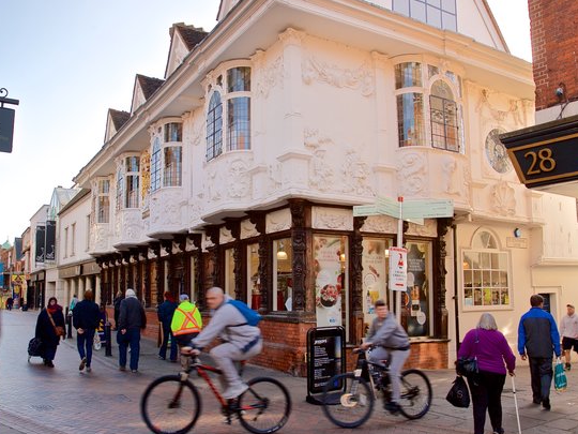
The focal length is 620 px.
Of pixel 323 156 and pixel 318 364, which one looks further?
pixel 323 156

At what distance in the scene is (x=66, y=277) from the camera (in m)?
38.8

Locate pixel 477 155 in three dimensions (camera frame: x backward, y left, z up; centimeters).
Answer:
(-1551, -470, 153)

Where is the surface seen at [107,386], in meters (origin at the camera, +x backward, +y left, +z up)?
(-11.38, 3.38, -3.14)

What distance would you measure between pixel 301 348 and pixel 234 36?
6.82 metres

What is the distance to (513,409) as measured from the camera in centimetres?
937

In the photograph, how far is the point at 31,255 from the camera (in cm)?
5653

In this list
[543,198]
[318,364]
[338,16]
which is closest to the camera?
[318,364]

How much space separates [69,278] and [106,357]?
24.7 metres

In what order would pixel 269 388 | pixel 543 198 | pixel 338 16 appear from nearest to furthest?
pixel 269 388 < pixel 338 16 < pixel 543 198

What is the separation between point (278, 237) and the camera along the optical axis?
1373cm

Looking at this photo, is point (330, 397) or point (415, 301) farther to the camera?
point (415, 301)

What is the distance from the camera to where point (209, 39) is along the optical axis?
14.3 m

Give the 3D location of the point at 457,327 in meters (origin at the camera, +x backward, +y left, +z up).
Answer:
(-14.68, -3.95, -2.59)

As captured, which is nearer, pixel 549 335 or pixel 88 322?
pixel 549 335

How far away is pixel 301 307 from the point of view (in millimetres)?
12711

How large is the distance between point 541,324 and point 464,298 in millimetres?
5482

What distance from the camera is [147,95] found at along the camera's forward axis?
23.7 metres

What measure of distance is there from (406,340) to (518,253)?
916 centimetres

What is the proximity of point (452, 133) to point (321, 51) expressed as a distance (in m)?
3.78

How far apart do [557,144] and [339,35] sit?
18.9 feet

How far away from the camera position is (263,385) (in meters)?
7.72

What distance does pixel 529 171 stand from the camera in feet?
32.3
